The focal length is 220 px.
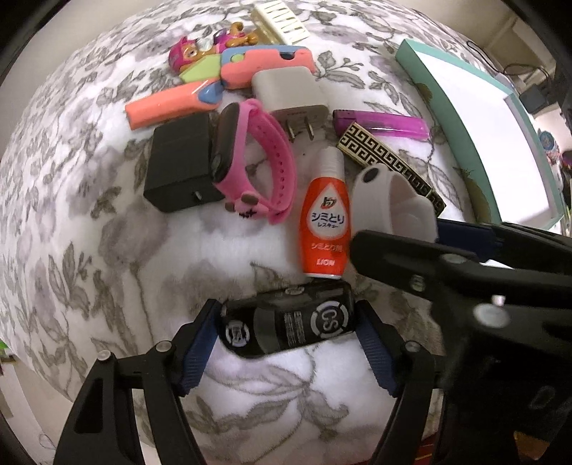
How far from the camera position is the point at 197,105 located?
11.2cm

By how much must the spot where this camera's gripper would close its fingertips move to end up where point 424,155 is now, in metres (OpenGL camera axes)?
(0.111, 0.106, -0.007)

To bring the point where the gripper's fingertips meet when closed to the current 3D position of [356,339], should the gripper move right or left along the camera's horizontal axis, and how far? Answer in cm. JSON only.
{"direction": "right", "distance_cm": 4.3}

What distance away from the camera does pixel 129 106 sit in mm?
102

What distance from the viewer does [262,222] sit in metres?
0.126

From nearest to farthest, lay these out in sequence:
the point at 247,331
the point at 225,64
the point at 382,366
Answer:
the point at 382,366 → the point at 247,331 → the point at 225,64

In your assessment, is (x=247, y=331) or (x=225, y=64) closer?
(x=247, y=331)

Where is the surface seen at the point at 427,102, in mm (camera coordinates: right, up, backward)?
(137, 139, -144)

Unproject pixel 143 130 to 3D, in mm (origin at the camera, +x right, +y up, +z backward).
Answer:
(-113, 93, -131)

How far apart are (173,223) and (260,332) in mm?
85

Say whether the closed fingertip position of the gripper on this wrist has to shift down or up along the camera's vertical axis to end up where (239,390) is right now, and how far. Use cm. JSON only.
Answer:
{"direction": "down", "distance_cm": 5.3}

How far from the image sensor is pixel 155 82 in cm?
13.9

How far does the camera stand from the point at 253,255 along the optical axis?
0.405 feet

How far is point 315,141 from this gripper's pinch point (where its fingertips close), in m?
0.107

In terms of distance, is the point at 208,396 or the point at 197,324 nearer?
the point at 197,324

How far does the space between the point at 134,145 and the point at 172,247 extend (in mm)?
95

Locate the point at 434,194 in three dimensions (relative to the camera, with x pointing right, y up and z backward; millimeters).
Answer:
(94, 33, -112)

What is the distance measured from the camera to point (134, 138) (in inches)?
5.14

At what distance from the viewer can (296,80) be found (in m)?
0.112

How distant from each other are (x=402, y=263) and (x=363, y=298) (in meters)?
0.061

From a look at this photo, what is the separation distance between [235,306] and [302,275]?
0.142ft

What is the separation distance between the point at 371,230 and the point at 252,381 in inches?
4.21

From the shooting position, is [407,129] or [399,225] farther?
[407,129]

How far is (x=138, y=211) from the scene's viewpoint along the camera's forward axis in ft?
0.405

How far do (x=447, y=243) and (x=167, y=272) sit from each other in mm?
163

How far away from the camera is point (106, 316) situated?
0.113m

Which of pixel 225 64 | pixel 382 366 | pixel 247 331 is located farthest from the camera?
pixel 225 64
